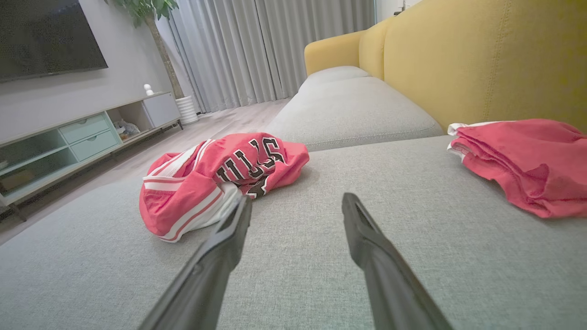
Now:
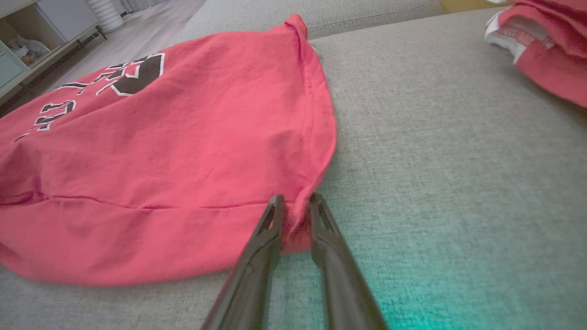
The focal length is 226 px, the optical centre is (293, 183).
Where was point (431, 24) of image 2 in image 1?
[426, 142]
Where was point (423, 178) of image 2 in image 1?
[412, 206]
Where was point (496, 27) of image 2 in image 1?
[450, 146]
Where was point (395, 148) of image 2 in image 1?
[400, 195]
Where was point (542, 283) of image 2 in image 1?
[461, 240]
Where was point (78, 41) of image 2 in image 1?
[161, 128]
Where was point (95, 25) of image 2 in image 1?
[177, 119]
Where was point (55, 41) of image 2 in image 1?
[146, 126]
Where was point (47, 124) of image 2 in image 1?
hidden
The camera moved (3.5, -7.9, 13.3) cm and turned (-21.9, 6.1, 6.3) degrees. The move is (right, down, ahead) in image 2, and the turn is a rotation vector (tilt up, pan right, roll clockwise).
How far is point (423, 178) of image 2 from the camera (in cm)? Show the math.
Same point in image 1: (412, 206)
Lens distortion: small
Without the rotation = (412, 206) rotated by (21.9, -6.1, -6.3) degrees = (384, 107)
Shift in y = 107 - 178 = -71 px
Pixels from centre = 107 - 183 = -76 px
Depth = (focal length × move down - pixels from centre × move ahead) / shift = (226 × (-7.9) - (-76) × 13.3) / (-71) = (-1785.4 - (-1010.8)) / (-71) = -774.6 / (-71) = 10.9 cm
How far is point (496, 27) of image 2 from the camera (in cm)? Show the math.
Same point in image 1: (450, 146)
Lens distortion: too large to triangulate
Depth by eye ≈ 13.1 cm
